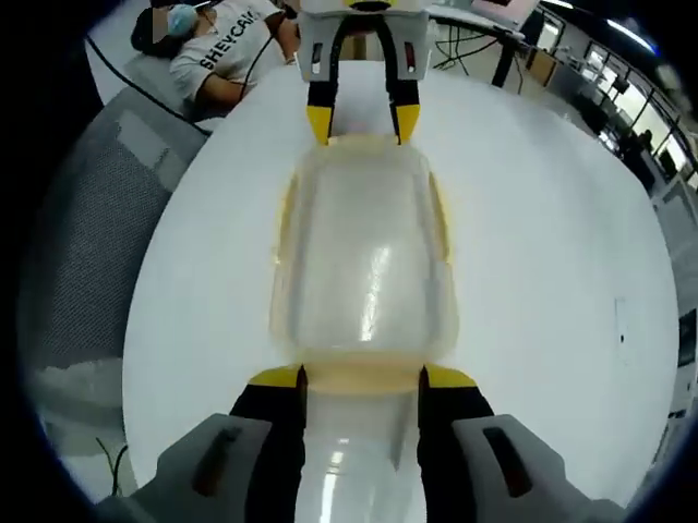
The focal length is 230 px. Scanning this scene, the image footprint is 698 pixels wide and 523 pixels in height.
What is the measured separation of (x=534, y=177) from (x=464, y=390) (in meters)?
0.276

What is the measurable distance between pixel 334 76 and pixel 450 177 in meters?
0.144

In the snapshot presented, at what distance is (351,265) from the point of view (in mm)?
145

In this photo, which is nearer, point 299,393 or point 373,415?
point 299,393

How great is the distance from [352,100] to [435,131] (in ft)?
0.406

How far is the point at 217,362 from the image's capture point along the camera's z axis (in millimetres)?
147

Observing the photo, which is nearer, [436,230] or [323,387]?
[323,387]

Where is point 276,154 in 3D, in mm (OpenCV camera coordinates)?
(-89, -123, 223)

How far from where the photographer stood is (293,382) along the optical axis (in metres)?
0.087

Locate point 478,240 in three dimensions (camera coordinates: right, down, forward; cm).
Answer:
(10.4, -2.2, 17.9)

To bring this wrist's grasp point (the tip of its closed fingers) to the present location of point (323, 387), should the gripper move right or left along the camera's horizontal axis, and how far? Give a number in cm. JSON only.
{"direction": "left", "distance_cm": 3.0}

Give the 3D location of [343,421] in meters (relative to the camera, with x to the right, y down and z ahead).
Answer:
(-0.010, 0.107, 0.133)

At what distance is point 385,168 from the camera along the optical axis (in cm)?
17.2

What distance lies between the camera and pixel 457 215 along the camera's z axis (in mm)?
189

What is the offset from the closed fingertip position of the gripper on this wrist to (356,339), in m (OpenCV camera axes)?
(-0.012, -0.012, 0.002)

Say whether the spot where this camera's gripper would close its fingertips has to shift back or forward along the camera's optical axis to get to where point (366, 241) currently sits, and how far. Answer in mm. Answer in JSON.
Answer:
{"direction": "forward", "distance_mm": 22}

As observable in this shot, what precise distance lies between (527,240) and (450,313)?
12.0 cm

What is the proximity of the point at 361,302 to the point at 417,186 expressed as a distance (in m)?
0.097

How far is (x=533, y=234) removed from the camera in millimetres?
181

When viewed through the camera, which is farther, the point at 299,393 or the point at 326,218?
the point at 326,218

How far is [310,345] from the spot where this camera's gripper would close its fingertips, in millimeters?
40

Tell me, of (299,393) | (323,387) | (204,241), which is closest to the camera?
(299,393)

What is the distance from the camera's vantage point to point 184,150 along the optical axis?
0.741 feet

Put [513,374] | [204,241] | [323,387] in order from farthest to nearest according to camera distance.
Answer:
[204,241]
[513,374]
[323,387]

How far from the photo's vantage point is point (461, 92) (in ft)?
0.931

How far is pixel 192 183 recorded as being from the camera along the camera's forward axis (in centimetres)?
21.7

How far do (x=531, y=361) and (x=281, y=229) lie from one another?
239 mm
